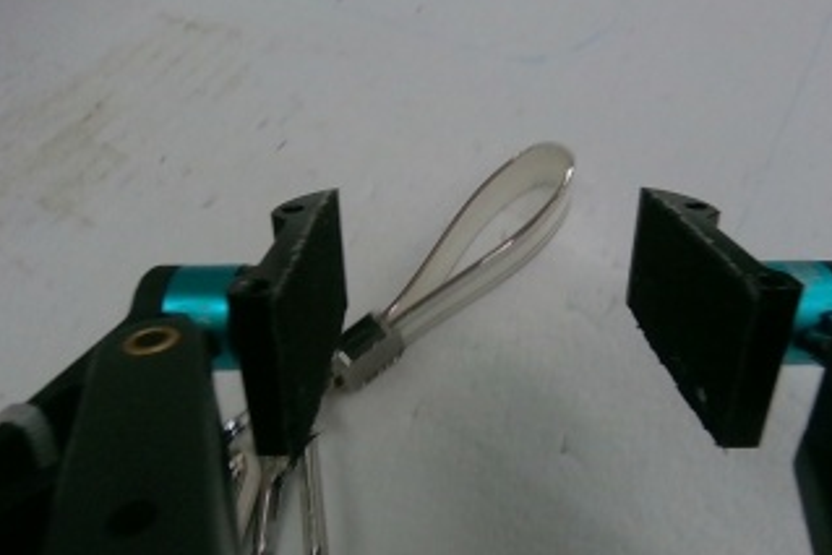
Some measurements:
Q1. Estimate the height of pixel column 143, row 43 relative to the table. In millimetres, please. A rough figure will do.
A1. 0 mm

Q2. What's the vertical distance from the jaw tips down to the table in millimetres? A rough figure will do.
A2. 43 mm

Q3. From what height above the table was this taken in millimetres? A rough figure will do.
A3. 142 mm

